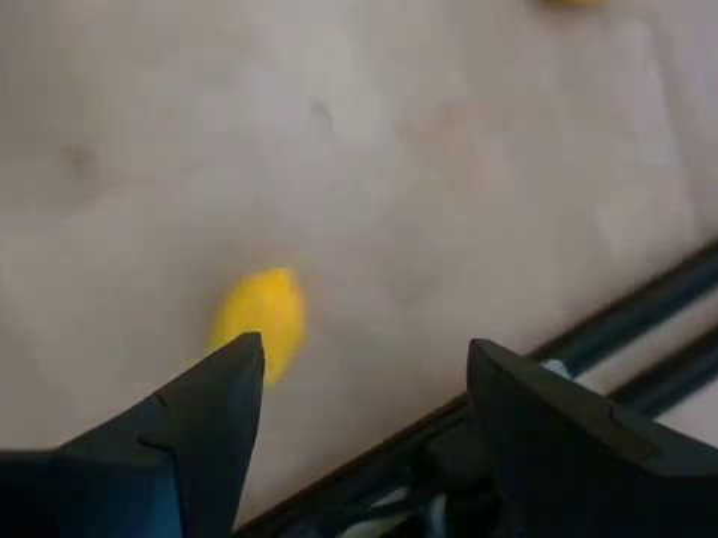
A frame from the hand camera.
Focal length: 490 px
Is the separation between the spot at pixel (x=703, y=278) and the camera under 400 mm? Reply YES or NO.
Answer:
YES
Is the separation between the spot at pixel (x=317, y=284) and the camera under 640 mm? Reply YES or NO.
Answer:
YES
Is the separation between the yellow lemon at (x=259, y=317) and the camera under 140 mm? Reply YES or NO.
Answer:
NO
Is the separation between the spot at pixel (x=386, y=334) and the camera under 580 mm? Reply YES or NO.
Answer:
YES
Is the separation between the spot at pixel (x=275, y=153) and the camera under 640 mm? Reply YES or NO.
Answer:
YES
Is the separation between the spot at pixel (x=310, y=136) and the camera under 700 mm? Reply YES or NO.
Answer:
YES
